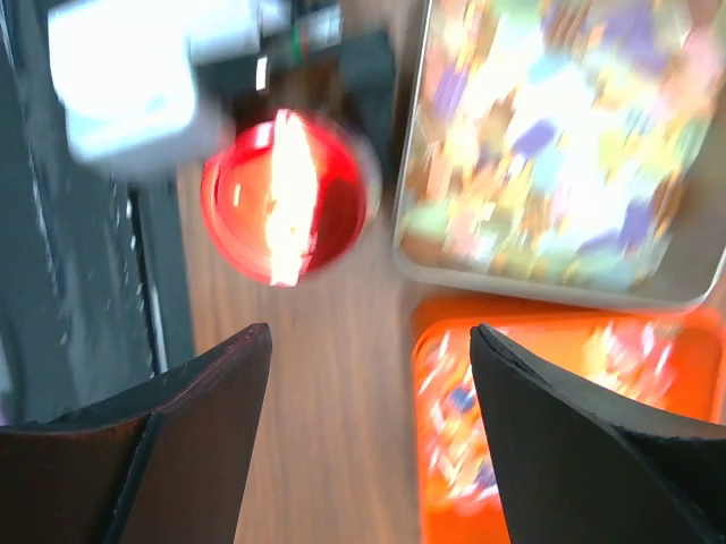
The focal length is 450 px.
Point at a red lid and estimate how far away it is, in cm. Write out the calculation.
Pixel: (284, 195)
Edge pixels: (214, 242), (353, 154)
Span in pixels = sqrt((353 - 214)**2 + (242 - 154)**2) = 165 px
Physical span ~ 6.3 cm
Depth = focal length * physical span / span in pixels = 450 * 6.3 / 165 = 17.2 cm
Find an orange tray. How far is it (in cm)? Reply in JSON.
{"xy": [694, 396], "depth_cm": 29.3}
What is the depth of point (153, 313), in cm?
33.4
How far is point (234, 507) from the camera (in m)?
0.112
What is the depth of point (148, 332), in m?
0.334
